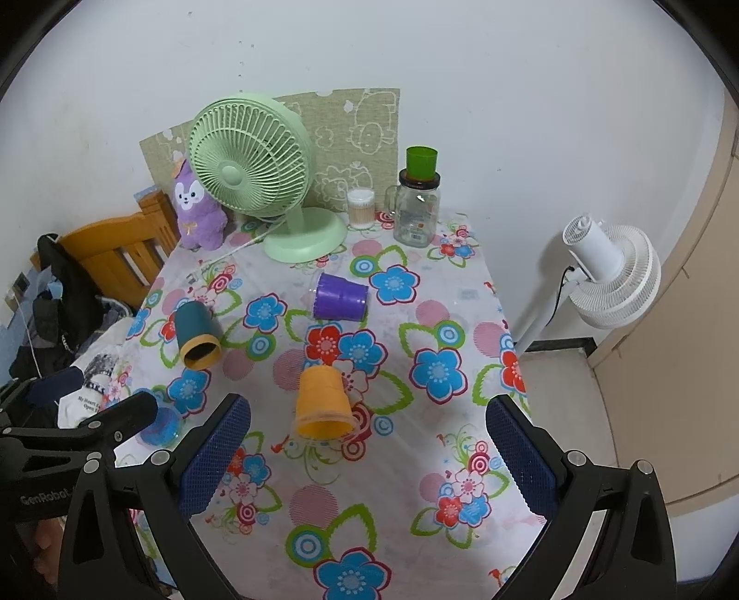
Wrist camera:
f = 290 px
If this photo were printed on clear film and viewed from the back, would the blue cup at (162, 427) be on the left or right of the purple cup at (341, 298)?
Right.

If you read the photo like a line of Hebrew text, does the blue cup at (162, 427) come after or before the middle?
After.

